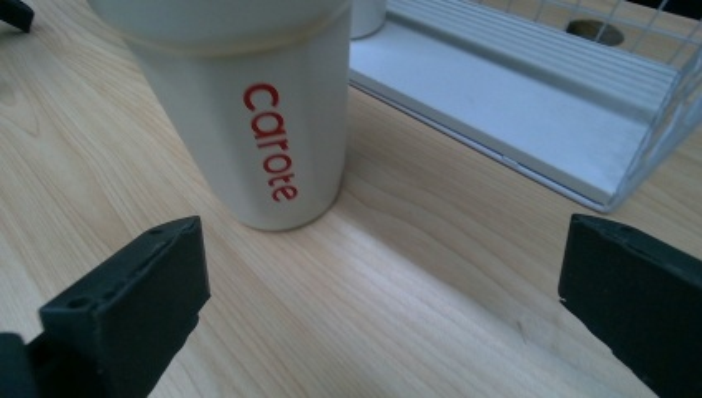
[INFO] depth offset the surface at (216, 216) relative to the tumbler at (255, 116): 0.07 meters
[INFO] depth offset the surface at (166, 184) relative to the surface at (24, 299): 0.04 meters
[INFO] depth offset the surface at (514, 299) relative to the surface at (282, 75): 0.05 meters
[INFO] depth offset the surface at (682, 156) relative to the surface at (346, 246): 0.04 meters
[INFO] distance between the tumbler at (255, 116) and the surface at (346, 246): 0.09 meters
[INFO] direct distance the surface at (166, 184)–the surface at (282, 75): 0.13 meters
